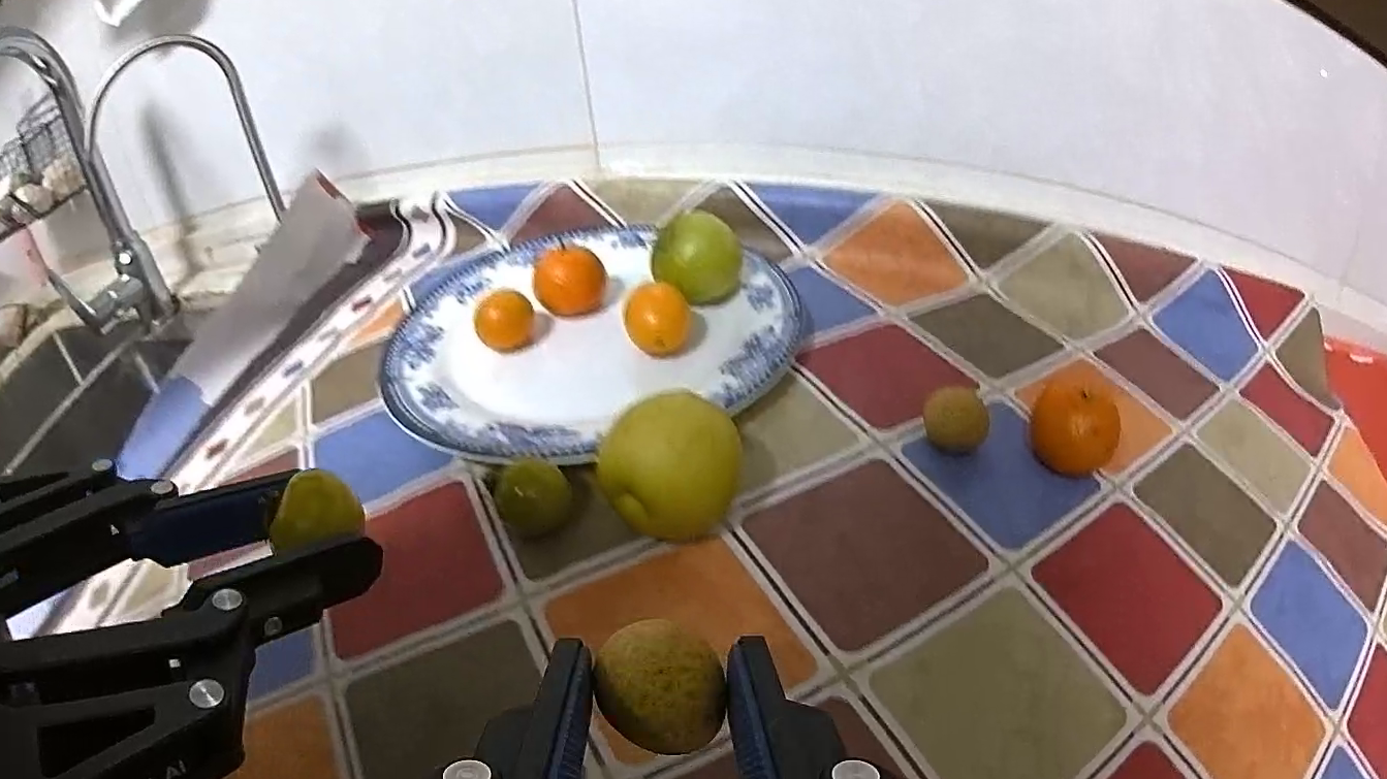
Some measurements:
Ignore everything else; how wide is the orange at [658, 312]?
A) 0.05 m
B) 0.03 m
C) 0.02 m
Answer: B
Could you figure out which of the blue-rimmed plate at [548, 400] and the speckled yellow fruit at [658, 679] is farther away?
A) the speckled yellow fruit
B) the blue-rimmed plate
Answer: B
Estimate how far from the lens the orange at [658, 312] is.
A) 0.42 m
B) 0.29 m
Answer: B
